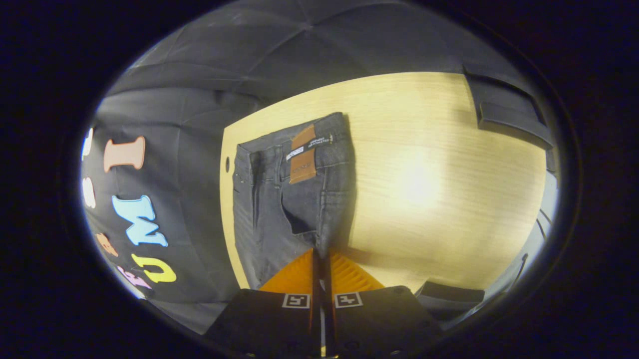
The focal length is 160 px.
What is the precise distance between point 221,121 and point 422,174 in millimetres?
818

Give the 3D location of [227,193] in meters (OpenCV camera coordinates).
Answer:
(-0.311, 0.038, 0.477)

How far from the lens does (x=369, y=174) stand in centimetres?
14.3

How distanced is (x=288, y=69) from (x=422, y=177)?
0.536m

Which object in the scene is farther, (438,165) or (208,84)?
(208,84)

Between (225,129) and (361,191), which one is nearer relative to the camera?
(361,191)

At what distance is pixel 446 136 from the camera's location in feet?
0.301

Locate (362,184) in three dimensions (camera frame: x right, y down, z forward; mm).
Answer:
(41, 1, 148)

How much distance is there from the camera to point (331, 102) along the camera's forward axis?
17.2 cm

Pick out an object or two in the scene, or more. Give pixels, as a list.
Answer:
- jeans (299,209)
- waist (279,144)
- black tray (509,117)

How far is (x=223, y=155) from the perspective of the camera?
0.512m

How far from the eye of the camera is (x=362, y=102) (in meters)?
0.144

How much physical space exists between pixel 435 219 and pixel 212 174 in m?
0.823

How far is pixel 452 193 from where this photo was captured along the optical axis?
3.59 inches

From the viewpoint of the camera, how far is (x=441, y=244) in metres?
0.095

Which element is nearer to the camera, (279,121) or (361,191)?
(361,191)

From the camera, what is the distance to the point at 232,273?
2.582 feet

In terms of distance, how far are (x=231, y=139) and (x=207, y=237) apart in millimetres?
616
